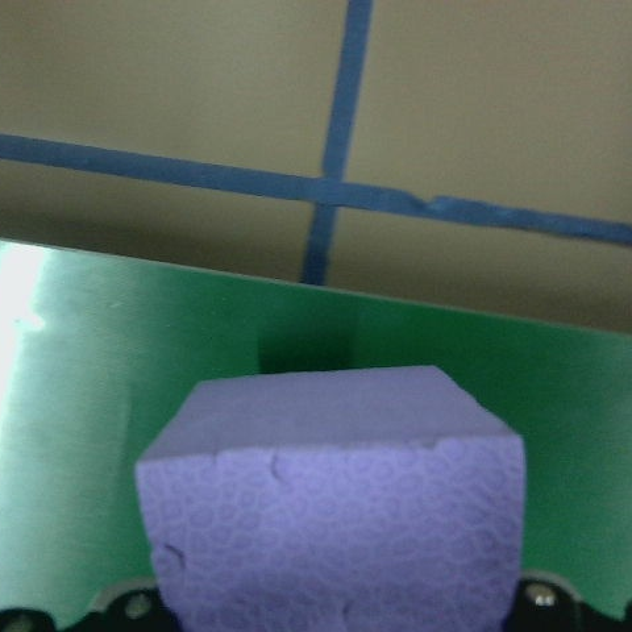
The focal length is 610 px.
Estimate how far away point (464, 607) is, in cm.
10.7
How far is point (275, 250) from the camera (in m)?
0.245
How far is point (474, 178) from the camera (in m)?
0.241
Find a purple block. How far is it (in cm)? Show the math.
Pixel: (337, 500)
Edges: (141, 499), (523, 499)
Apparent size = 523 − 141 = 382 px
Actual size ≈ 6.6 cm
Depth = focal length × actual size / apparent size = 610 × 6.6 / 382 = 10.5 cm
